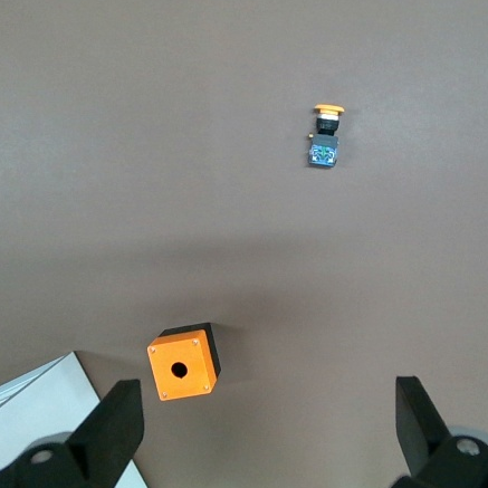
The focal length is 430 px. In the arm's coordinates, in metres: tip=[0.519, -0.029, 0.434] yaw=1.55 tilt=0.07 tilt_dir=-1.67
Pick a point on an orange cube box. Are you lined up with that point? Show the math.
Orange cube box: at (184, 354)
Going straight down, the gripper lands at: (308, 236)
Offset right in the picture ≈ -0.162 m
Offset up in the picture ≈ -0.145 m
Picture right, in the arm's axes = (cos(yaw), sin(yaw)) = (cos(1.55), sin(1.55)) = (0.021, 1.000)
Picture up, in the arm's axes = (-sin(yaw), cos(yaw)) = (-1.000, 0.021)
Move = offset right × picture right + offset up × picture up = -0.162 × (0.021, 1.000) + (-0.145) × (-1.000, 0.021) = (0.142, -0.165) m
New position = tip + move = (0.519, -0.029) + (0.142, -0.165) = (0.661, -0.194) m
Distance to move = √(0.142² + (-0.165)²) = 0.218 m
Lined up (within 0.02 m)? 0.218 ≥ 0.02, so no
